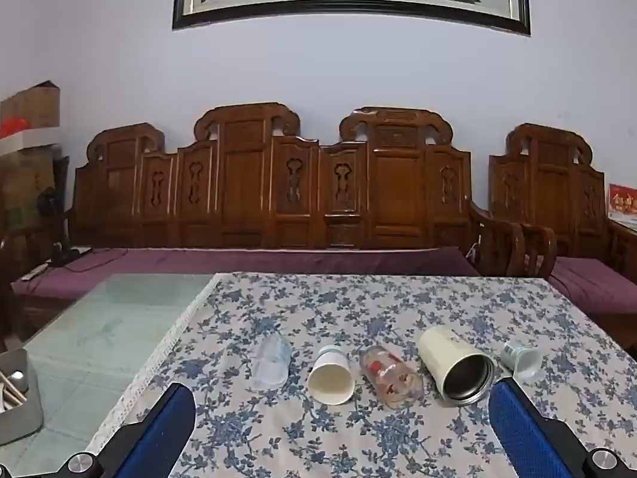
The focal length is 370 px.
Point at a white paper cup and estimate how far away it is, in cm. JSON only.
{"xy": [330, 377], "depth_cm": 52.2}
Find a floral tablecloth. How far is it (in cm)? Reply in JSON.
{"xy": [344, 472], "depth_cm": 40.8}
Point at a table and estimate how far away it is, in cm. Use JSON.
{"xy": [106, 329], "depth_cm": 70.3}
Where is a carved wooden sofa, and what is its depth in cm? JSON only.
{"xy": [273, 186], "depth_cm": 162.3}
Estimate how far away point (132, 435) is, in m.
0.080
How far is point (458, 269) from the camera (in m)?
1.415
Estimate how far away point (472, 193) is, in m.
1.673
